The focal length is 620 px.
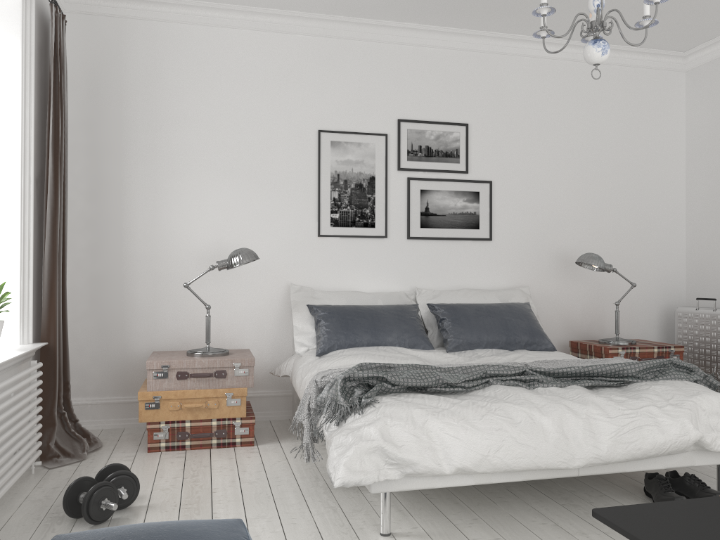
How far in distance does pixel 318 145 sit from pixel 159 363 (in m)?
2.00

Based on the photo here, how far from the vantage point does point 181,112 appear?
450cm

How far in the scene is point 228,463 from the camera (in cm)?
354

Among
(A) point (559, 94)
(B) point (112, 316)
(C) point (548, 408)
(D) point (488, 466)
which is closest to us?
(D) point (488, 466)

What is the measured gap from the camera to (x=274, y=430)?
4.31 metres

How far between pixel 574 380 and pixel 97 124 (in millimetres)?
3531

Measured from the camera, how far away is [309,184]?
4718mm

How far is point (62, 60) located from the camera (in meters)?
3.85

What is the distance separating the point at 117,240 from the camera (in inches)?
173

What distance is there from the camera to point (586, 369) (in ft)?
10.4

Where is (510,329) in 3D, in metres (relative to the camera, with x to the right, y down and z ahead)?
(1.06, 0.42, 4.37)

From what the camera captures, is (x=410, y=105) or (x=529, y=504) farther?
(x=410, y=105)

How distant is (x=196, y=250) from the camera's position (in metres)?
4.52

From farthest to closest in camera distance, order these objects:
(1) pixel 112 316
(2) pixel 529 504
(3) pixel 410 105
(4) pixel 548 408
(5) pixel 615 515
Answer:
(3) pixel 410 105, (1) pixel 112 316, (2) pixel 529 504, (4) pixel 548 408, (5) pixel 615 515

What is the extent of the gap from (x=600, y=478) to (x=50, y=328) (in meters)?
3.18

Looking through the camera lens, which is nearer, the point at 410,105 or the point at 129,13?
the point at 129,13

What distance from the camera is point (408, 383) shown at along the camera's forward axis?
2883 mm

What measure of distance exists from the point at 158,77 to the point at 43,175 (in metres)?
1.13

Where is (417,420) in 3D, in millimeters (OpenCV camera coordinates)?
(233, 614, 2539)

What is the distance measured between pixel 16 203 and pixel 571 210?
410 centimetres

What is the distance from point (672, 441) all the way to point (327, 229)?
281cm

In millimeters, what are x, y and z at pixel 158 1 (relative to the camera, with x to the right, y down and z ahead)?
(-1421, -1897, 4398)

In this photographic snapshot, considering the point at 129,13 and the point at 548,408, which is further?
the point at 129,13
